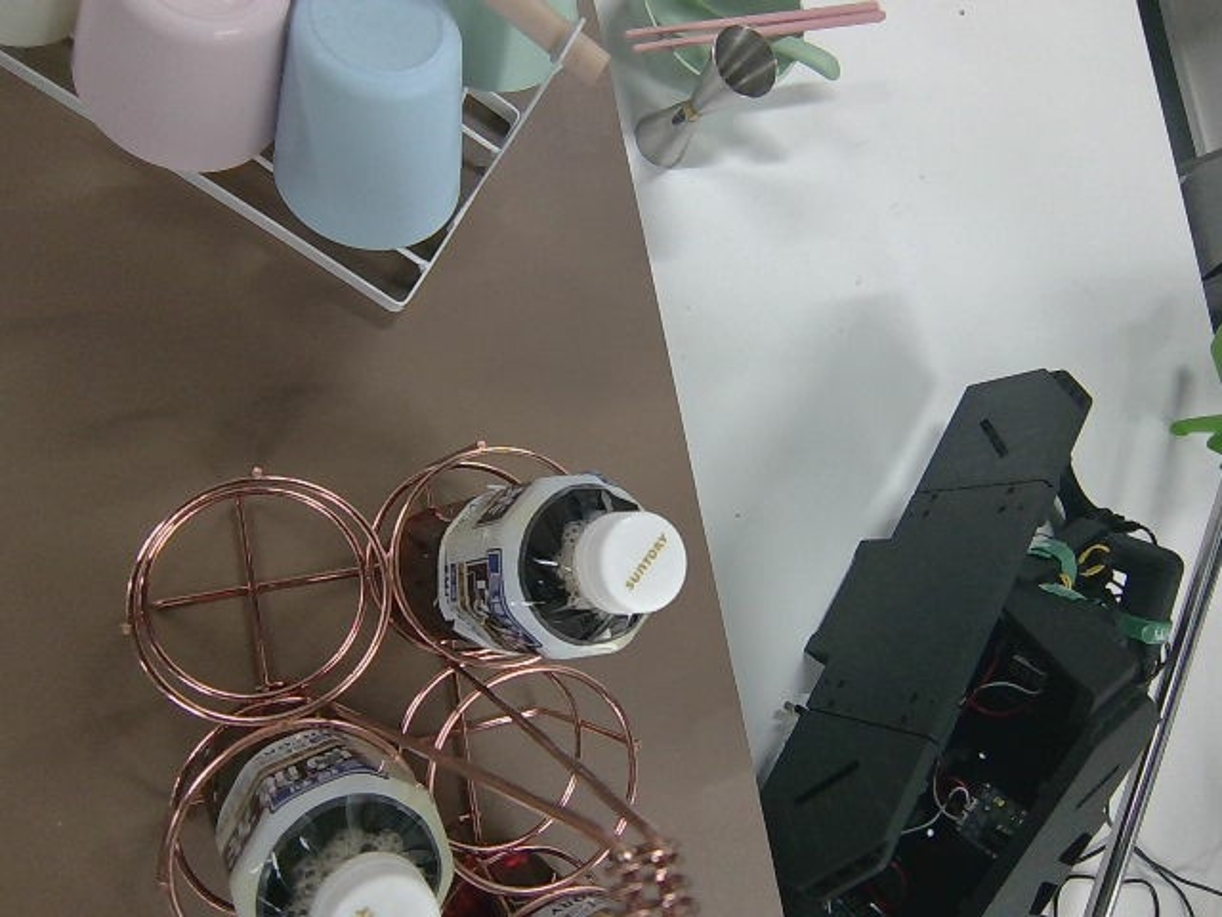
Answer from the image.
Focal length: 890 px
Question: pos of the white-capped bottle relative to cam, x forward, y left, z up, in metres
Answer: (0.273, 0.011, -0.030)

